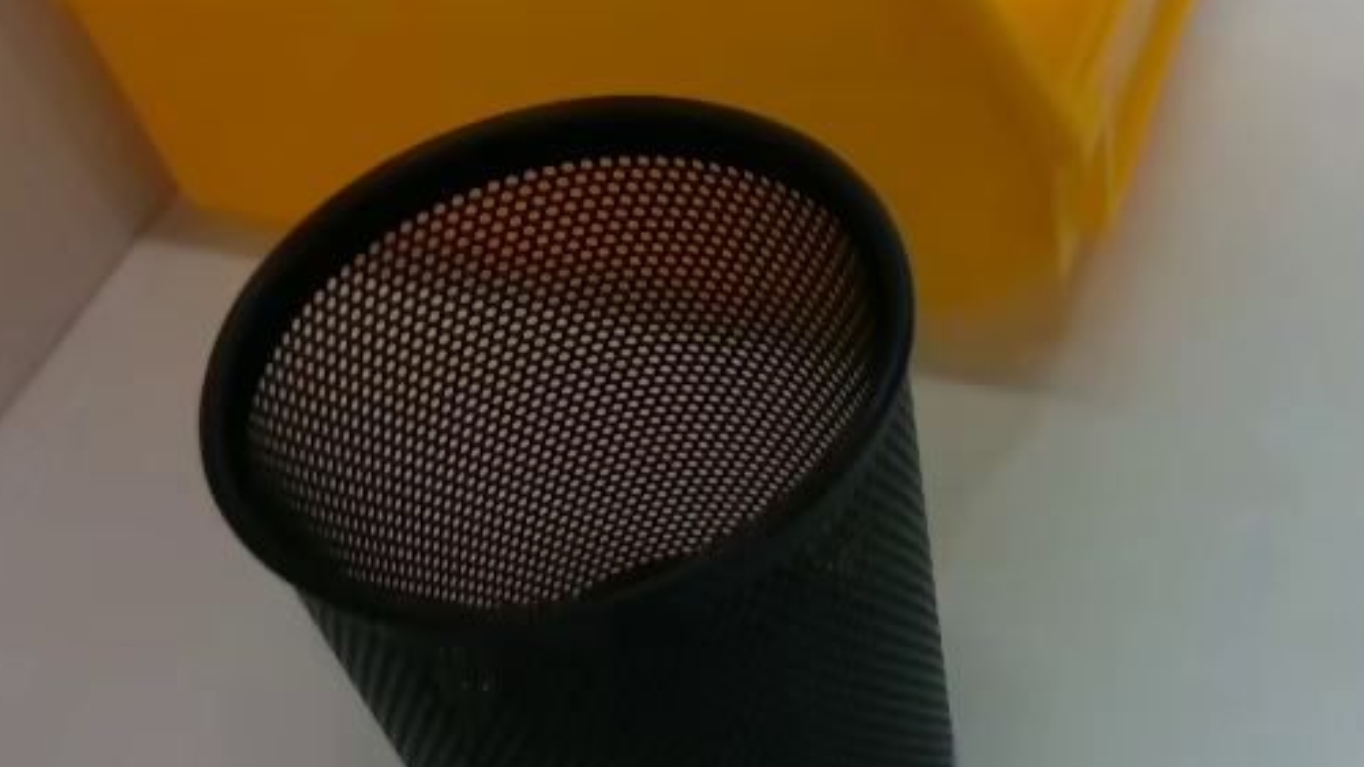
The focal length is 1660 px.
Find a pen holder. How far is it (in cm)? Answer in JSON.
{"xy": [626, 653], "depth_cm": 17.4}
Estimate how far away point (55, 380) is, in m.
0.356
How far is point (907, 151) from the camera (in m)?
0.278
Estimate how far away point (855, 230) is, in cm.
19.7
